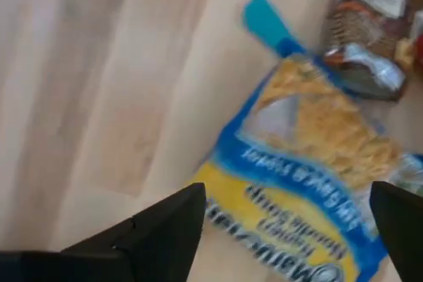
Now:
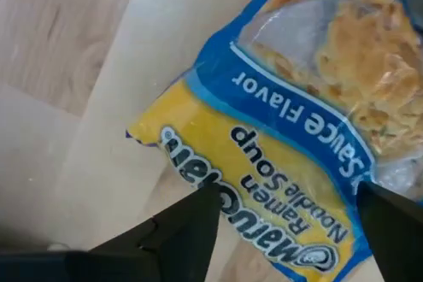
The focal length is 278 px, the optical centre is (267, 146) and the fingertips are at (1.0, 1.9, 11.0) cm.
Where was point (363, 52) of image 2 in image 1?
[320, 123]
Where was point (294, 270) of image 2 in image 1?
out of view
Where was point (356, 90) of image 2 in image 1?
[323, 147]
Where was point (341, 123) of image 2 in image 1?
[317, 170]
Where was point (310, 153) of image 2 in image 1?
[300, 194]
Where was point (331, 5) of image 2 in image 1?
[295, 99]
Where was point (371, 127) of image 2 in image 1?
[340, 169]
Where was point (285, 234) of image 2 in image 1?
[299, 258]
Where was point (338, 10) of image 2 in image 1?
[300, 102]
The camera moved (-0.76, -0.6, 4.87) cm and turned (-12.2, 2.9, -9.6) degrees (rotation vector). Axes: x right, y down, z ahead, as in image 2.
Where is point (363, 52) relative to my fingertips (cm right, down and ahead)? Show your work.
In image 1: (320, 123)
Lens distortion: small
Corrected for the turn = (320, 123) rotated by (12.2, -2.9, 9.6) degrees = (316, 71)
Disparity in x = 316 - 363 = -47 px
Pixels from centre = 316 - 267 = 49 px
Depth = (focal length * move right - pixels from centre * move ahead) / disparity = (278 * (-0.76) - 49 * 4.87) / (-47) = (-211.28 - 238.63) / (-47) = -449.91 / (-47) = 9.6 cm
Right of the camera = (x - centre x) * depth / focal length = (363 - 267) * 9.6 / 278 = 3.3 cm
Down from the camera = (y - centre y) * depth / focal length = (52 - 146) * 9.6 / 278 = -3.2 cm
From the fingertips = (right, down, depth) - fingertips = (3.3, -3.2, 9.6) - (1.0, 1.9, 11.0) = (2.3, -5.1, -1.4) cm
Between the fingers? no
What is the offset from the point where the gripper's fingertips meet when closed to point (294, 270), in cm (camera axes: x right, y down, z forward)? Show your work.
In image 1: out of view, so can't triangulate
Estimated depth: about 12.2 cm
Right of the camera = (x - centre x) * depth / focal length = (294 - 267) * 12.2 / 278 = 1.2 cm
Down from the camera = (y - centre y) * depth / focal length = (270 - 146) * 12.2 / 278 = 5.4 cm
From the fingertips = (right, down, depth) - fingertips = (1.2, 5.4, 12.2) - (1.0, 1.9, 11.0) = (0.2, 3.5, 1.2) cm
Between the fingers? no
